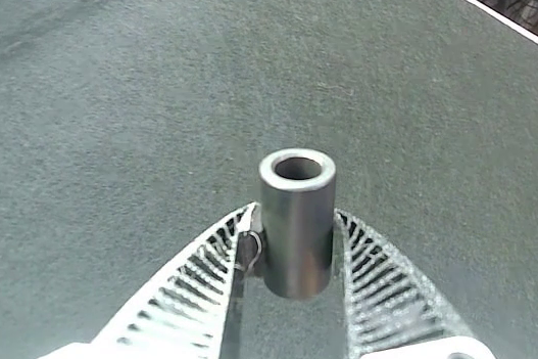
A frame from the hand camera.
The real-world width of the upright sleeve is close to 0.7 inches.
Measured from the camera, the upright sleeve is 4.1 inches away.
